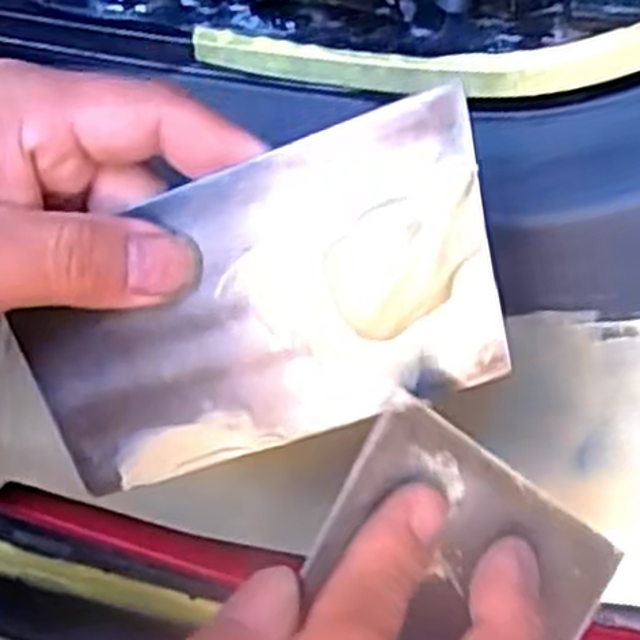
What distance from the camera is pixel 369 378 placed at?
25.8cm

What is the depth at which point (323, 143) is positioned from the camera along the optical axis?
0.245 metres

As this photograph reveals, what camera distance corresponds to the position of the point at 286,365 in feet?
0.858

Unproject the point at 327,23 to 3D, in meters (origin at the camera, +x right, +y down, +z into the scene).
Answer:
(0.003, -0.103, 0.348)

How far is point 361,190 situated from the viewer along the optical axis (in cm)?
24.5

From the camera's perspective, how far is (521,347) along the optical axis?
1.077 feet

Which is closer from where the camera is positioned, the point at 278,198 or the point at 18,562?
the point at 278,198

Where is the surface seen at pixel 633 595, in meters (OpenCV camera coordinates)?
(0.117, 0.103, 0.359)

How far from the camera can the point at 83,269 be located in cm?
24.5

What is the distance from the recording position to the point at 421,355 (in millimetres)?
254

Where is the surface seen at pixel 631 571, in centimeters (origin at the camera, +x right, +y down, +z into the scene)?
(11.3, 9.2, 35.2)

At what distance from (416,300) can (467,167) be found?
3.5 centimetres

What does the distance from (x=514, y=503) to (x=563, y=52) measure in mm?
153

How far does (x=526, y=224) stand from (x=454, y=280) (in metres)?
0.069

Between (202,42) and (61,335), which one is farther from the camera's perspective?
(202,42)

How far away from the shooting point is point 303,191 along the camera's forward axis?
24.9cm

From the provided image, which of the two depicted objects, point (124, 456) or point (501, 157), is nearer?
point (124, 456)

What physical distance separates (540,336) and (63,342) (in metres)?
0.154

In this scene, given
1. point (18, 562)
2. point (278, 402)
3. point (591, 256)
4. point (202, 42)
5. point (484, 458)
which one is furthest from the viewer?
point (18, 562)

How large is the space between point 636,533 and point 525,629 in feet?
0.473

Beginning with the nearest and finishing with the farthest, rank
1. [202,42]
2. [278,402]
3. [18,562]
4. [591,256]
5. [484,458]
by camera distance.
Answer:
1. [484,458]
2. [278,402]
3. [591,256]
4. [202,42]
5. [18,562]

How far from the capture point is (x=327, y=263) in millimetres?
251

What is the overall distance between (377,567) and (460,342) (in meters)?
0.065
